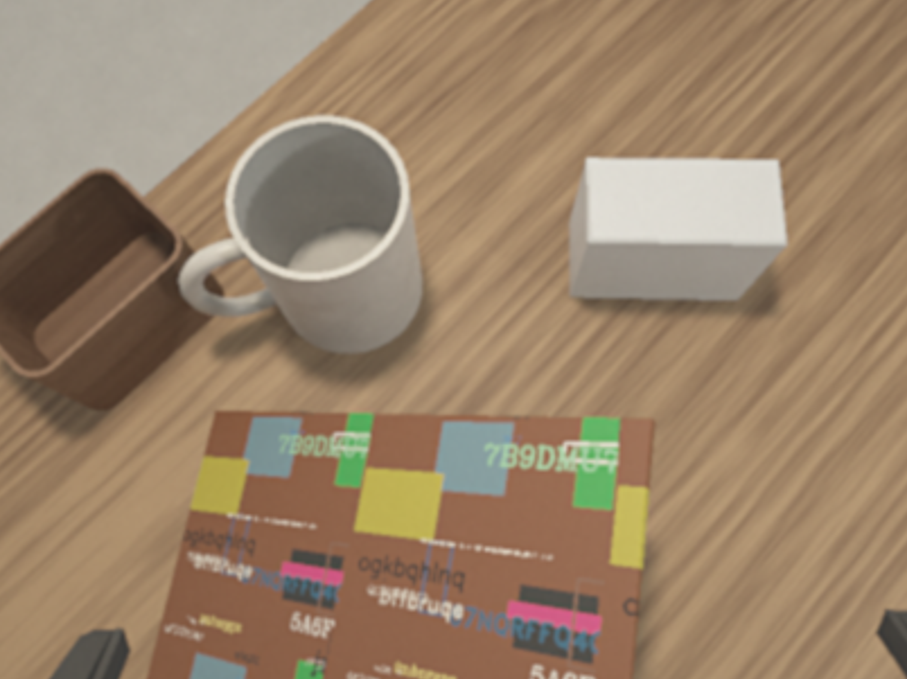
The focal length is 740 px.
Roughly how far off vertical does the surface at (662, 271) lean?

0 degrees

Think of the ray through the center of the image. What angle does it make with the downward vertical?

19 degrees

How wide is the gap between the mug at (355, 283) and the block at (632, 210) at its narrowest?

8.1 cm

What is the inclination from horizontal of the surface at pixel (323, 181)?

90 degrees

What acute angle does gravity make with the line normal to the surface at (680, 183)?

0 degrees

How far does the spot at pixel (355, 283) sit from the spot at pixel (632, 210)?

13.3 cm

